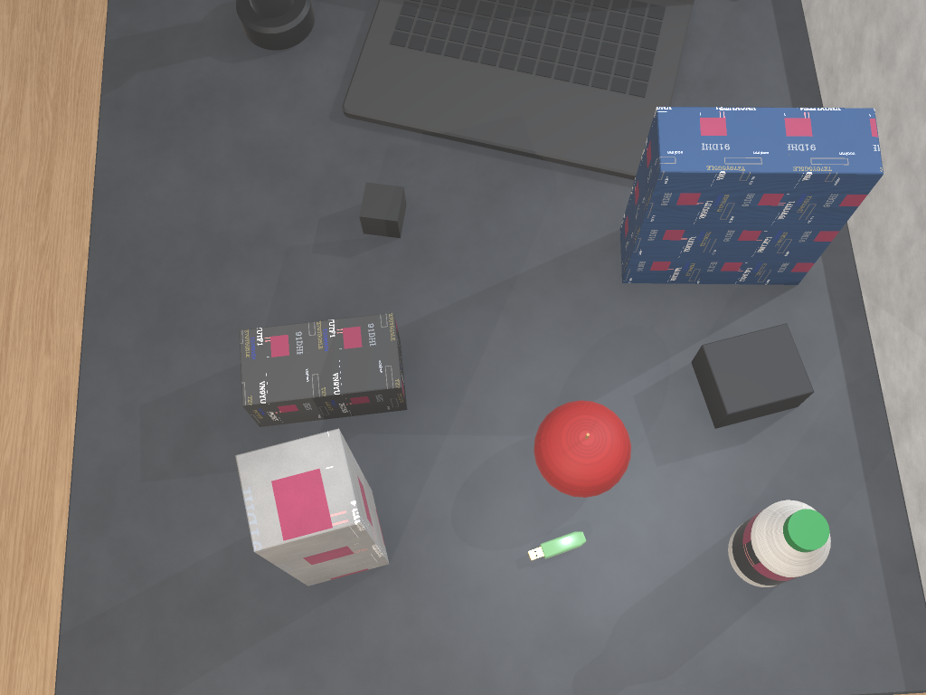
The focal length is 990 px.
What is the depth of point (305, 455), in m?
0.656
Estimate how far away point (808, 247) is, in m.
0.844
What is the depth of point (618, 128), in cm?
96.6
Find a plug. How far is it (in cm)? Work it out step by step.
Pixel: (558, 546)
Edges: (529, 556), (584, 536)
Apparent size = sqrt((584 - 529)^2 + (556 - 536)^2) = 59 px
Physical size: about 4.9 cm
Distance from the camera = focal length * physical size / apparent size = 990 * 4.9 / 59 = 82.2 cm
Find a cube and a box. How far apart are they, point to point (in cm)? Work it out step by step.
Cube: at (382, 210), depth: about 91.4 cm
Box: at (751, 376), depth: about 84.2 cm
Difference across the image: about 35.5 cm
Depth difference = 91.4 - 84.2 = 7.2 cm
Distance = sqrt(difference across the image^2 + depth difference^2) = sqrt(35.5^2 + 7.2^2) = 36.2 cm
